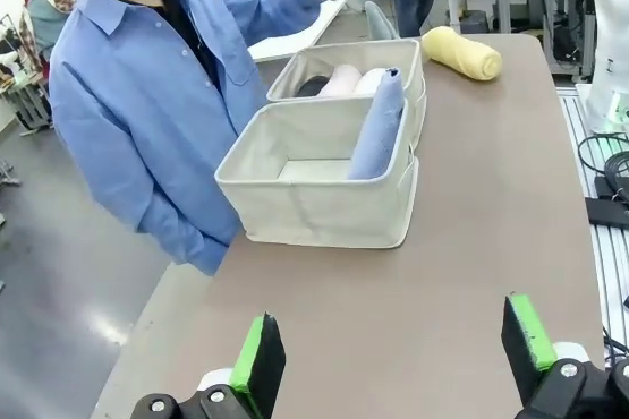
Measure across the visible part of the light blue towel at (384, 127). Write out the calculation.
Real size: about 5.4 cm
Endpoints: (365, 121), (397, 132)
Apparent size = sqrt((397 - 365)^2 + (132 - 121)^2) = 34 px
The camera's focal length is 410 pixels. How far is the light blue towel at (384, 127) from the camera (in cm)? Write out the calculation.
Depth = focal length * real size / apparent size = 410 * 5.4 / 34 = 65.1 cm
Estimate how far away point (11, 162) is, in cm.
373.9
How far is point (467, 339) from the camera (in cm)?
49.4
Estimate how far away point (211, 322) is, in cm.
59.6
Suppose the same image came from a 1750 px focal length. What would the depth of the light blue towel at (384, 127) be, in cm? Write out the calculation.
Depth = focal length * real size / apparent size = 1750 * 5.4 / 34 = 277.9 cm
